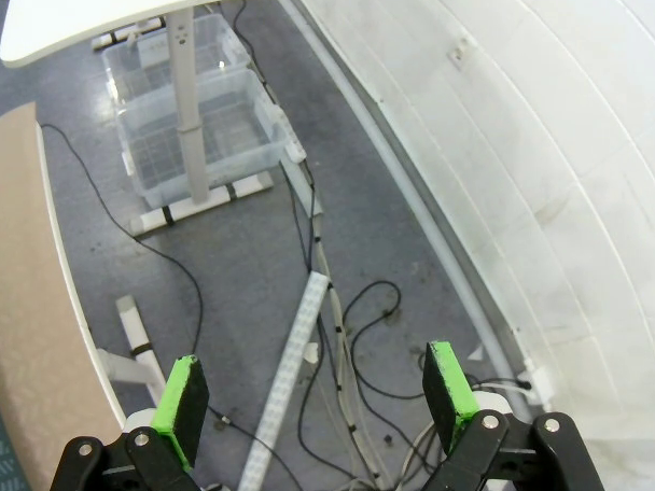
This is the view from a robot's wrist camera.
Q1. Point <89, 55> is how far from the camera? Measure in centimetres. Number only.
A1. 143

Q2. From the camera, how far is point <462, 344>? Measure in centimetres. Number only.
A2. 129

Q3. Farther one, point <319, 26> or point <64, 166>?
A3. point <319, 26>

